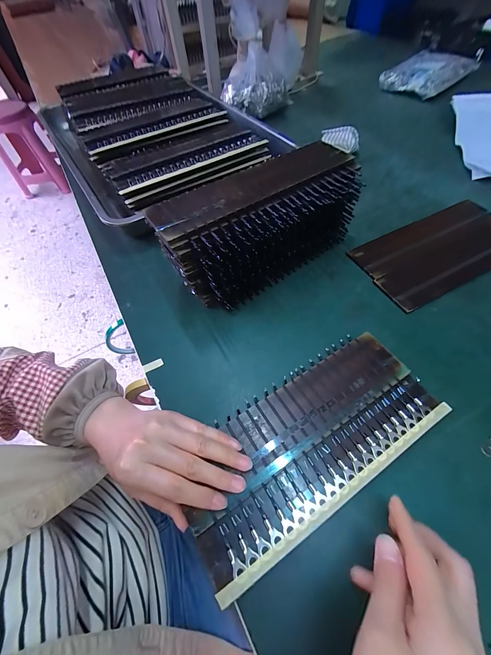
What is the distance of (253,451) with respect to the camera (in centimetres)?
25.0

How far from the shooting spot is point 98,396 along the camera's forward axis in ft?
0.938

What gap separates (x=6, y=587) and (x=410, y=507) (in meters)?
0.310

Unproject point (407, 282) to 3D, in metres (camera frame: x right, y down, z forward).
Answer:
(0.228, -0.063, 0.365)

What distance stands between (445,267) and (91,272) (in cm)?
154.5

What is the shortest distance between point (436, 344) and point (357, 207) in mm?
266

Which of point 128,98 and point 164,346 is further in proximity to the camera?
point 128,98

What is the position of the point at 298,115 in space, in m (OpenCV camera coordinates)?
(0.138, -0.551, 0.677)

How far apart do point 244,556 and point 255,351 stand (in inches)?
7.50

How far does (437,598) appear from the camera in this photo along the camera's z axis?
14.8cm

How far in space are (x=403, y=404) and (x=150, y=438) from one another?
25.3 cm

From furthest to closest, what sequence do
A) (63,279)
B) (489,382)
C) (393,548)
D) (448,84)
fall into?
(63,279) → (448,84) → (489,382) → (393,548)

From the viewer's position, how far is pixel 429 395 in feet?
0.919

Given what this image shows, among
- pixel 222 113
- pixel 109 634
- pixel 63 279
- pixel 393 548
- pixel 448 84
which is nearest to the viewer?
pixel 393 548

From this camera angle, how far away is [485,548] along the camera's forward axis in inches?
8.44

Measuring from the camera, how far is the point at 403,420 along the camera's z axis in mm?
265

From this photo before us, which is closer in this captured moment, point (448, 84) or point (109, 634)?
point (109, 634)

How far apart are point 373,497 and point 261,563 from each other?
11.1 centimetres

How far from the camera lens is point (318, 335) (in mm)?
324

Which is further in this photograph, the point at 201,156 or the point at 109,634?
the point at 201,156

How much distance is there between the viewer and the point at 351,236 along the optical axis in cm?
42.9

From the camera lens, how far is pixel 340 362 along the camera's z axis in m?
0.296

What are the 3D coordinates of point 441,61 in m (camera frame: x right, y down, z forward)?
(0.505, -0.686, 0.671)
